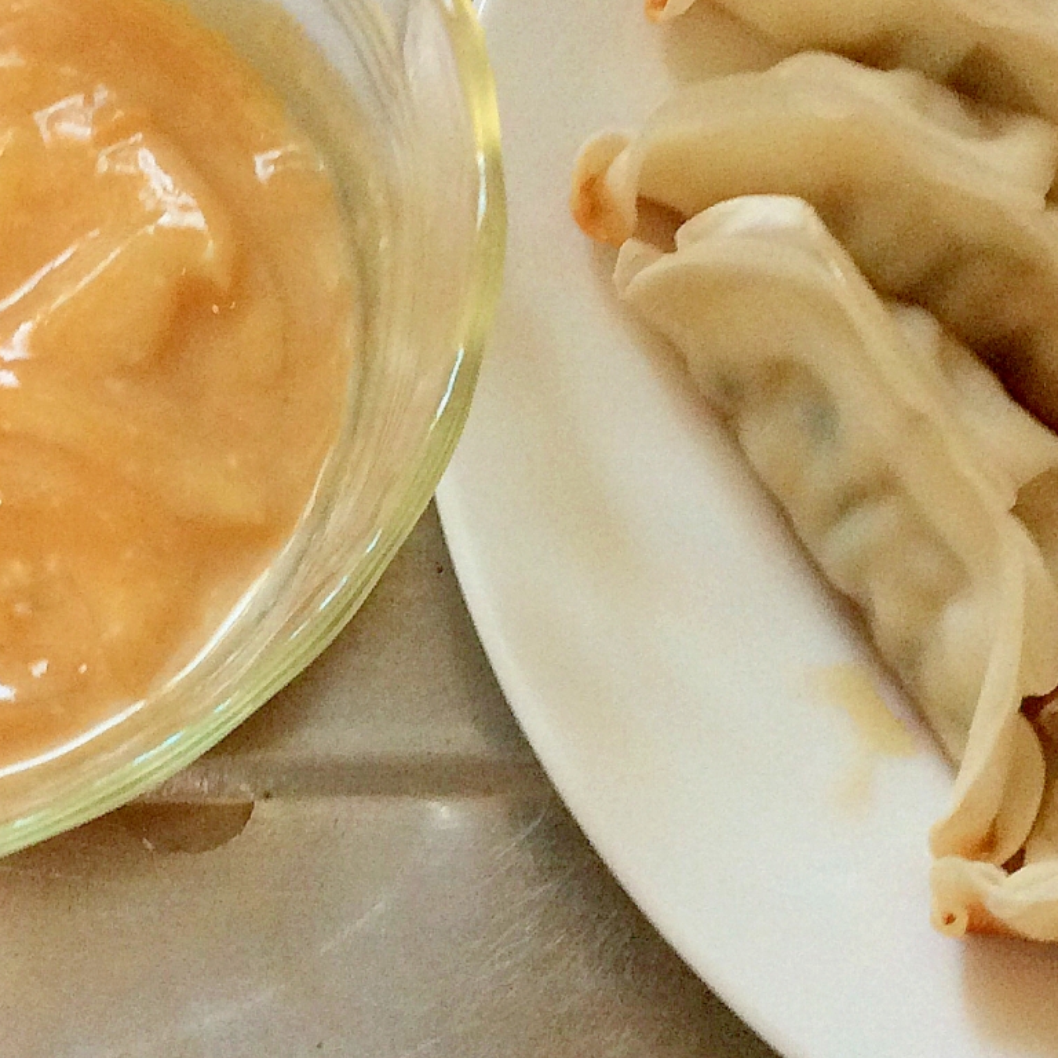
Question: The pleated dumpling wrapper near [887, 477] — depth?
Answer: ~31.3 cm

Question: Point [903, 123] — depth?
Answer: ~32.1 cm

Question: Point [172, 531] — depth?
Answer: ~27.8 cm

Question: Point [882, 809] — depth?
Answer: ~30.1 cm

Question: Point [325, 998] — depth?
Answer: ~31.7 cm

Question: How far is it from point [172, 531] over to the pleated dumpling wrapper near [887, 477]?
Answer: ~8.6 cm

